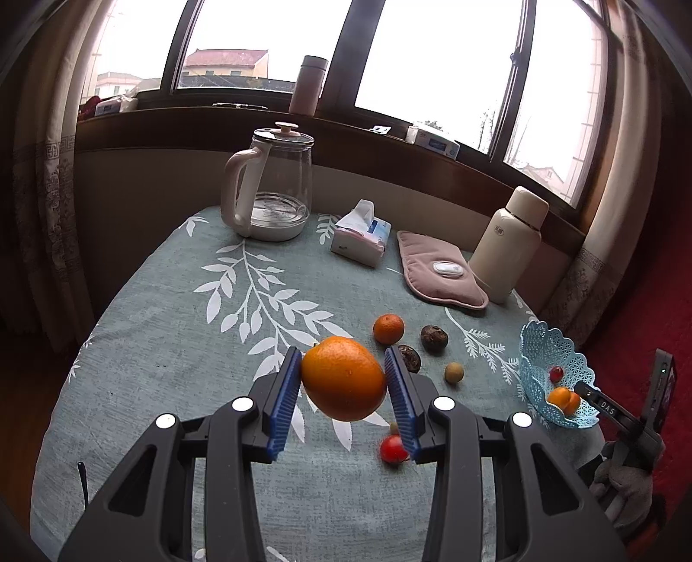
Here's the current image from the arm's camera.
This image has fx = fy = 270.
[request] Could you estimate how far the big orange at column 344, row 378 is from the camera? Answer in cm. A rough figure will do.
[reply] Depth: 10 cm.
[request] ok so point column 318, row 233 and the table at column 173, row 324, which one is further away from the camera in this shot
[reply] Point column 318, row 233 is the farther one.
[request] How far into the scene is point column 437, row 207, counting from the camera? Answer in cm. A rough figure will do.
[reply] The camera is 68 cm from point column 437, row 207.
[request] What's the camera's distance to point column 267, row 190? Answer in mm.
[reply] Point column 267, row 190 sits about 439 mm away.
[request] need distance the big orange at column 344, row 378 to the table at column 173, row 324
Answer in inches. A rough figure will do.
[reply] My estimate is 10 in.
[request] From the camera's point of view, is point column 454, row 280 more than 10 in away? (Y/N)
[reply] Y
